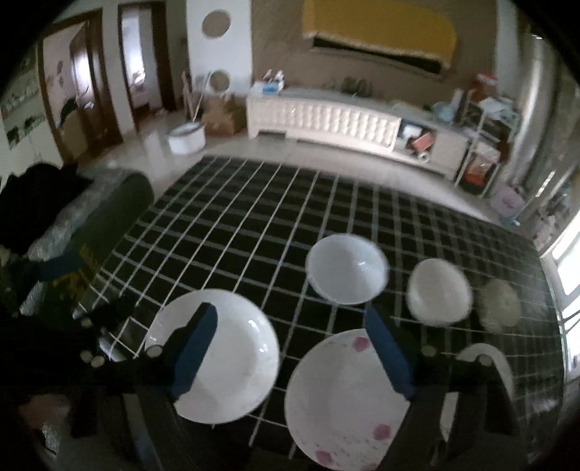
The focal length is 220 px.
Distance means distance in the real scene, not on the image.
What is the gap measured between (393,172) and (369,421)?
1.425 meters

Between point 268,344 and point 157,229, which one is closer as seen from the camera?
point 268,344

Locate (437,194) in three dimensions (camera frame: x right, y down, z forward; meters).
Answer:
(0.944, -0.326, 1.167)

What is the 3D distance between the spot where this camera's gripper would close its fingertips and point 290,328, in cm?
14.5

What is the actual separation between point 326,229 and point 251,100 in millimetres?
1477

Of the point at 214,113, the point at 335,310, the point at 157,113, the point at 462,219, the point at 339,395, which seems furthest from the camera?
the point at 157,113

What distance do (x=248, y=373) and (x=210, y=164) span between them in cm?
49.6

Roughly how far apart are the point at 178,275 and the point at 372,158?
4.867ft

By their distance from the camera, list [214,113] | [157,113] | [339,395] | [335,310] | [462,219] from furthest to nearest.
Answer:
[157,113], [214,113], [462,219], [335,310], [339,395]

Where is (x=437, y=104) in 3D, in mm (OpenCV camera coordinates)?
(1088, -1035, 1118)

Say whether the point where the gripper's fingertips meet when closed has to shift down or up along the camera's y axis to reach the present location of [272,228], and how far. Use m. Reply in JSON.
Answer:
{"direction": "up", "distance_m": 0.064}

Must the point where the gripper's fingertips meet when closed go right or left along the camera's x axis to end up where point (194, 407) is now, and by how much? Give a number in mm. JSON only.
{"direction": "left", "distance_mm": 100}

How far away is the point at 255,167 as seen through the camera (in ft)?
1.659

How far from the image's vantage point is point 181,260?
32.4 centimetres

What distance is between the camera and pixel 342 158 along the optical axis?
1.369 m

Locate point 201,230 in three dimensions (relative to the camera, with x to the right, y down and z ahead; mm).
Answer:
(-154, -25, 367)

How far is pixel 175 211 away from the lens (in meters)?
0.400

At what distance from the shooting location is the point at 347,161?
133.8cm

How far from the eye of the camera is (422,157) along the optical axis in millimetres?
1296

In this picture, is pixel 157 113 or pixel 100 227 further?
pixel 157 113

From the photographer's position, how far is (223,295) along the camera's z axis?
262 millimetres

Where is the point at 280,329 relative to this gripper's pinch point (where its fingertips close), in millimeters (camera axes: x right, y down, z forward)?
(-12, 66, 129)

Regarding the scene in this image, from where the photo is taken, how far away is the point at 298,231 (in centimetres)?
36.8

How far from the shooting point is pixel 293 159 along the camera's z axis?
133.3 centimetres

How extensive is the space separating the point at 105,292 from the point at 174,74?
3.375 metres

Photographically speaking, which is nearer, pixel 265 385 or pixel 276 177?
pixel 265 385

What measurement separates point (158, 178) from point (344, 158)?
1.244 meters
